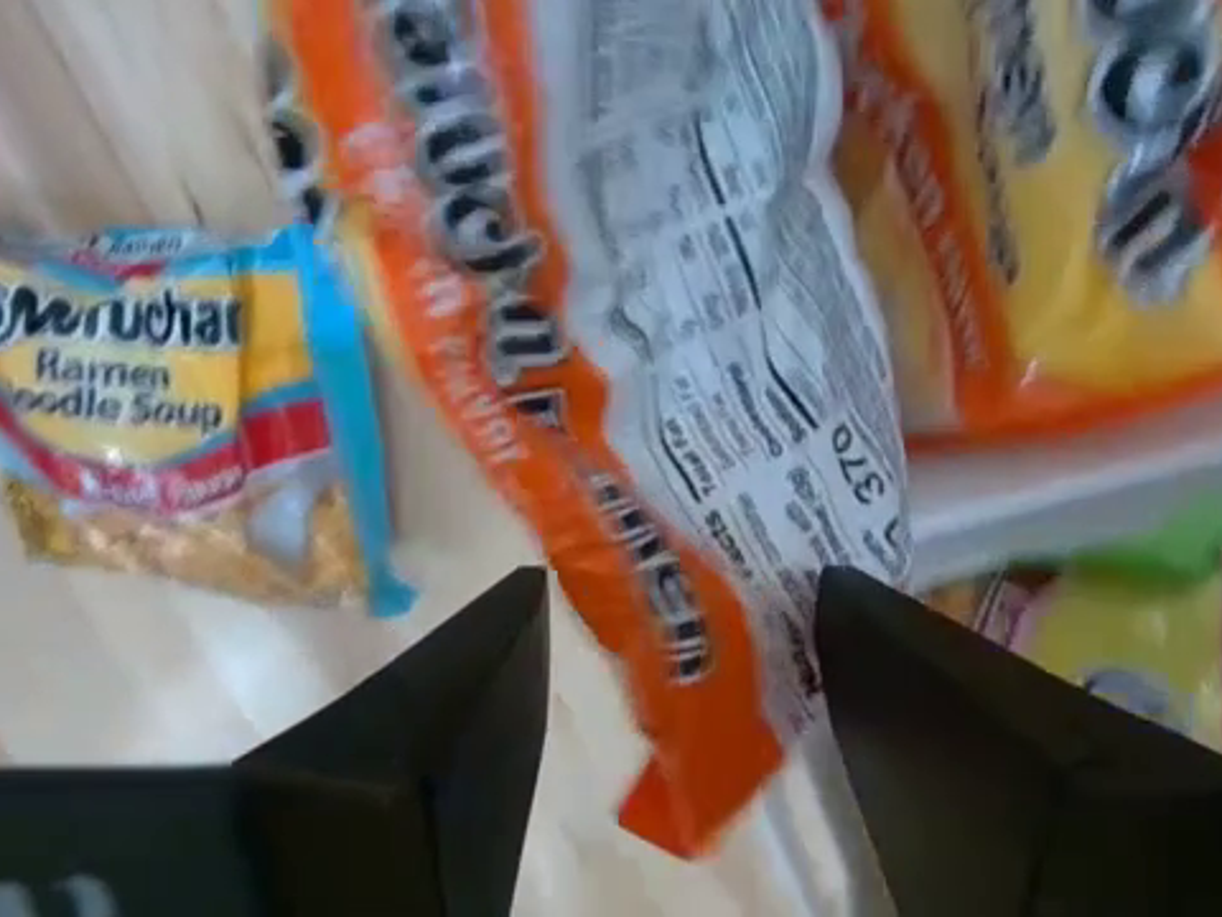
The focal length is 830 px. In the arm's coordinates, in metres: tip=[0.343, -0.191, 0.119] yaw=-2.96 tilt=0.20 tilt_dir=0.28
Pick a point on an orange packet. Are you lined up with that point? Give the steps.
Orange packet: pixel (650, 436)
Going straight down, the gripper lands at: (684, 602)
Error right in the image ~ -0.005 m
Error up in the image ~ 0.023 m
Image right, in the arm's axes = (cos(yaw), sin(yaw)) = (cos(-2.96), sin(-2.96)) = (-0.984, -0.181)
Image up, in the arm's axes = (-sin(yaw), cos(yaw)) = (0.181, -0.984)
Move = error right * image right + error up * image up = -0.005 * (-0.984, -0.181) + 0.023 * (0.181, -0.984) = (0.009, -0.022) m
New position = tip + move = (0.343, -0.191) + (0.009, -0.022) = (0.352, -0.213) m
Length of the move = sqrt(0.009**2 + (-0.022)**2) = 0.024 m
Lined up (within 0.02 m)? 0.024 >= 0.02, so no
